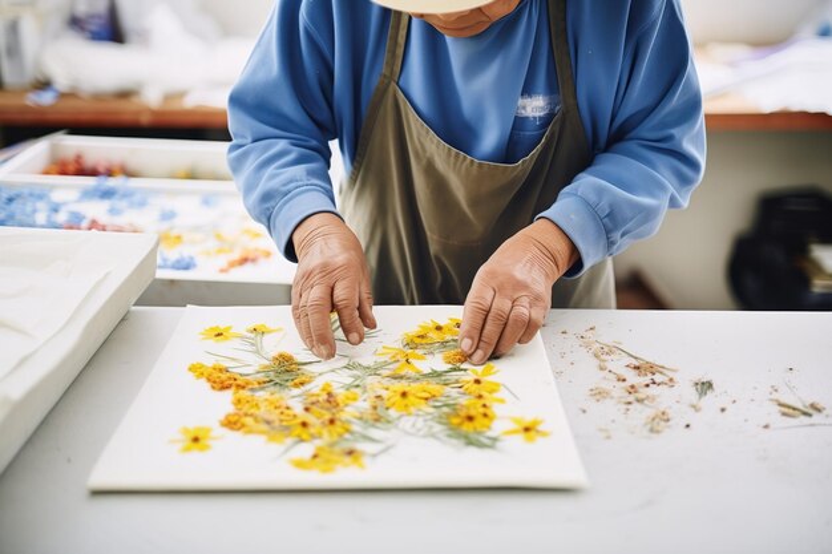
Give me the range from the camera to point (456, 71). Measure in feet. Number only.
4.8
Give me the range from the camera to point (601, 71). Measure in feet. Number only.
4.7
Give me the range from the camera to the white sheet of paper on table at (271, 465). Measure in feet. Number only.
3.8
Give me the range from the camera to point (0, 327). Measure in feet. Number only.
4.2
Give me the range from the camera to point (625, 129). Measure in feet. Number only.
4.9
